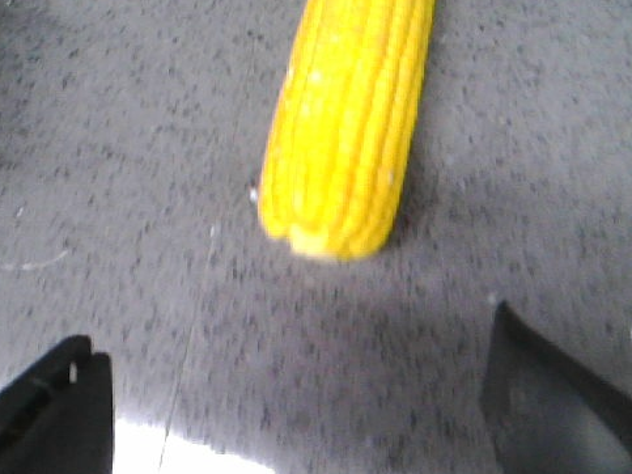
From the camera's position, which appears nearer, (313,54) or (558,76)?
(313,54)

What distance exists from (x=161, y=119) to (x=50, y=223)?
62mm

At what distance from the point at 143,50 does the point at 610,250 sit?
208 millimetres

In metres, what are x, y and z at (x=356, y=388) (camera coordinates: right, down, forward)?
(0.015, 0.057, 0.249)

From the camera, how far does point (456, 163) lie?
266 mm

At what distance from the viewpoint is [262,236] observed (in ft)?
0.85

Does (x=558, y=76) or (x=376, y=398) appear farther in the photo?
(x=558, y=76)

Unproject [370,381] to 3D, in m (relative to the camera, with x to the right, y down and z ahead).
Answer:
(0.021, 0.055, 0.249)

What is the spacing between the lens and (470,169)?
265mm

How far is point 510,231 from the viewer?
0.26 m

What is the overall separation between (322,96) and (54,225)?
122 millimetres

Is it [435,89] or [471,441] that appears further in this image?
[435,89]

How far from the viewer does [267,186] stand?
0.23 m

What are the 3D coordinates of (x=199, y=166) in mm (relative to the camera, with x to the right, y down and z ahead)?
(-48, -29, 263)

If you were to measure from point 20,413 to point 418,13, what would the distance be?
0.20 meters

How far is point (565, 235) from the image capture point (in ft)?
0.86

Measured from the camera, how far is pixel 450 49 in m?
0.28

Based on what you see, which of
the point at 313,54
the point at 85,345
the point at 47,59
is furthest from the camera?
the point at 47,59

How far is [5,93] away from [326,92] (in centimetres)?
14.3

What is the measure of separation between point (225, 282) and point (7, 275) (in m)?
0.09

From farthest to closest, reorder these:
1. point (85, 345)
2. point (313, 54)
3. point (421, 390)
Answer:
point (421, 390) → point (313, 54) → point (85, 345)

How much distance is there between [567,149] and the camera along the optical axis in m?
0.27

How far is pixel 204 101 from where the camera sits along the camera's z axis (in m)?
0.27
